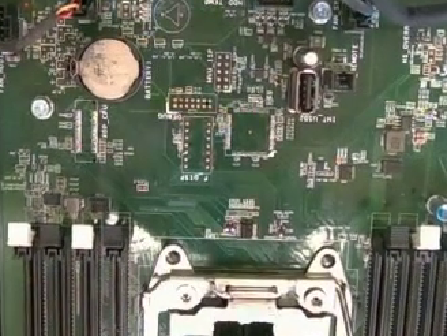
Prompt: Measure the straight-line distance from the surface at (202, 101) to the green circuit board at (244, 170). Round it.
Response: ~3 cm.

Prompt: What's the distance from my viewpoint to the green circuit board at (244, 170)? Round it.
Response: ~19 cm.

Prompt: Estimate depth: the surface at (378, 233). Round it.
Response: ~20 cm.

Prompt: What's the distance between the surface at (140, 102) and the surface at (378, 233)? Round it.
Response: ~10 cm.

Prompt: Report the depth value at the surface at (106, 63). Round it.
Response: ~18 cm.

Prompt: Give the depth of the surface at (48, 124) relative to the camera. Round it.
Response: ~19 cm.

Prompt: Give me the depth of the surface at (202, 101). Round it.
Response: ~19 cm.

